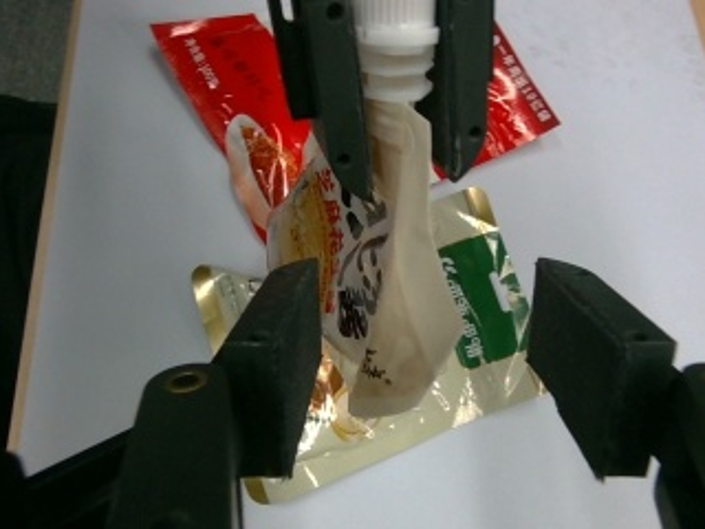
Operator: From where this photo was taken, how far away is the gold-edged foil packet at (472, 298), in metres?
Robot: 0.279 metres
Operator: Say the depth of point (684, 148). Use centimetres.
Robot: 36.7 centimetres
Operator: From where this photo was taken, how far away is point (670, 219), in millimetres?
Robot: 343 millimetres
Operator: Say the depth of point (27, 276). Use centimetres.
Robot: 30.3 centimetres
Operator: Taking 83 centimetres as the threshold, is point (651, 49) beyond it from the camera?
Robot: No
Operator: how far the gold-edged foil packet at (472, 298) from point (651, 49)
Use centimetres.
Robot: 30.4 centimetres
